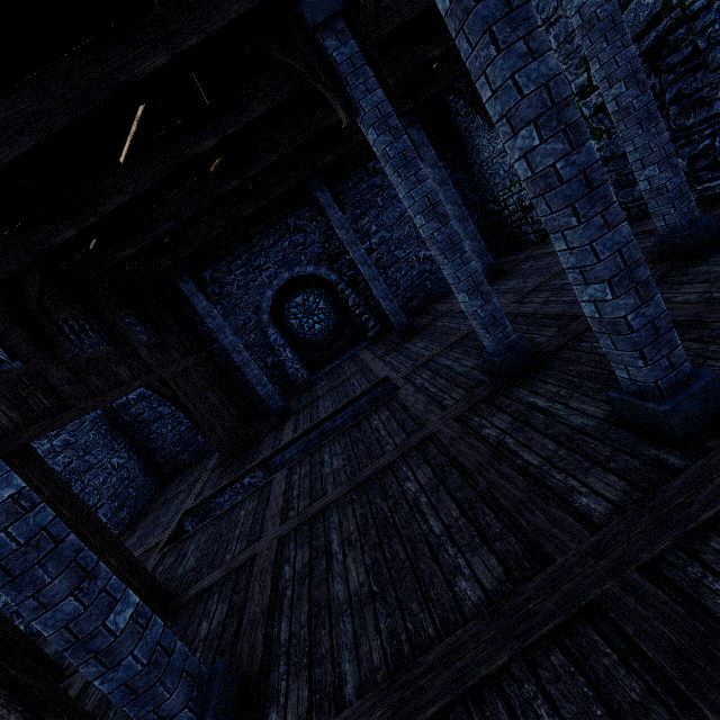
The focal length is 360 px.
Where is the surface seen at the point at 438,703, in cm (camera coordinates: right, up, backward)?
(49, -214, -224)

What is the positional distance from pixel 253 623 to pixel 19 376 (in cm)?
475

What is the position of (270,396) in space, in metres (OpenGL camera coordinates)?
(-2.73, -1.12, -11.01)

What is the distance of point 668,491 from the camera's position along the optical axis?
8.38 feet

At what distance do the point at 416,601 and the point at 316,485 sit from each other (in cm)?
317

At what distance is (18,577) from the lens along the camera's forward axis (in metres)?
2.37

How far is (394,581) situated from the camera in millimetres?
3311

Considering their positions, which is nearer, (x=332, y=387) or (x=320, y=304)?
(x=332, y=387)

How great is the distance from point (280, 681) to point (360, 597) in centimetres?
91

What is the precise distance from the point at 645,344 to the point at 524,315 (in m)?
4.63

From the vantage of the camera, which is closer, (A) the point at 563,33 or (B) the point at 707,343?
(B) the point at 707,343

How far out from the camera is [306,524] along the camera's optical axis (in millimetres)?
5047

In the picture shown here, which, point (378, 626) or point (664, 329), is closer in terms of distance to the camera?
point (664, 329)

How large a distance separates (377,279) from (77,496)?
8.58 meters

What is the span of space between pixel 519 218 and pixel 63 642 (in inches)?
569

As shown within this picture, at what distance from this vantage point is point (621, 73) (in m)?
4.84

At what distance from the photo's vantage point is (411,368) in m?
8.27

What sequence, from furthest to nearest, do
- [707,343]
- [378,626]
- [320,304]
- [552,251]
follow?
[320,304] > [552,251] > [707,343] > [378,626]

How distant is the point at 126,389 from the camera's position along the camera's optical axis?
7.22 m

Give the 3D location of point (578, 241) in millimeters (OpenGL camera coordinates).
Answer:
(1585, 860, -2607)

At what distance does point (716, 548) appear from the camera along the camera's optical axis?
2.14 m

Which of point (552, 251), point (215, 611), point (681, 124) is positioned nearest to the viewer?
point (215, 611)

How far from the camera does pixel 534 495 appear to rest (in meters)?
3.19
